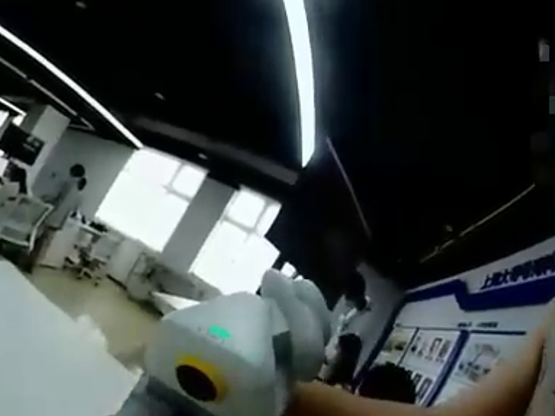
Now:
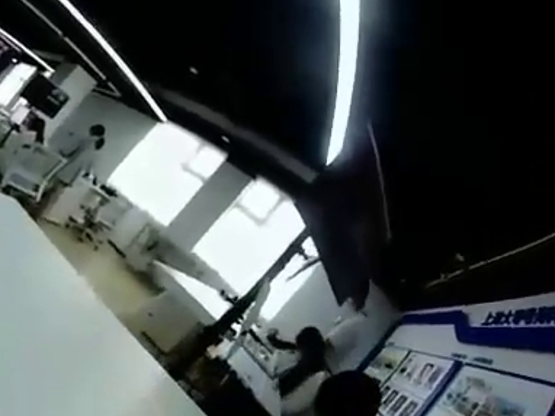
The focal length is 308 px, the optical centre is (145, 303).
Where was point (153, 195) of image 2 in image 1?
[142, 223]
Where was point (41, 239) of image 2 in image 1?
[42, 300]
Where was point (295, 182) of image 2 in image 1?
[278, 186]
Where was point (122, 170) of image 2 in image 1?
[108, 202]
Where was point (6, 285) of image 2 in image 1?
[19, 356]
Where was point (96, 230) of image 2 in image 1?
[93, 268]
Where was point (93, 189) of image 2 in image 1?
[83, 228]
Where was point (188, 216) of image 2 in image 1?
[179, 237]
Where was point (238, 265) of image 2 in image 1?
[236, 278]
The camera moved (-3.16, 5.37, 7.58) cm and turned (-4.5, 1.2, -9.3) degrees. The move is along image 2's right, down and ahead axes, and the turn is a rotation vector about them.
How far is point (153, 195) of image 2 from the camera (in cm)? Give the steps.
Same point in image 1: (142, 223)
Lens distortion: small
With the camera's turn undone = (142, 223) rotated by (4.5, -1.2, 9.3) degrees = (151, 197)
Disparity in x = 151 - 153 = -2 px, too small to triangulate
Depth: about 520.0 cm
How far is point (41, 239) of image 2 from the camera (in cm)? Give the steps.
Same point in image 1: (42, 300)
Lens distortion: too large to triangulate
Depth: about 89.9 cm
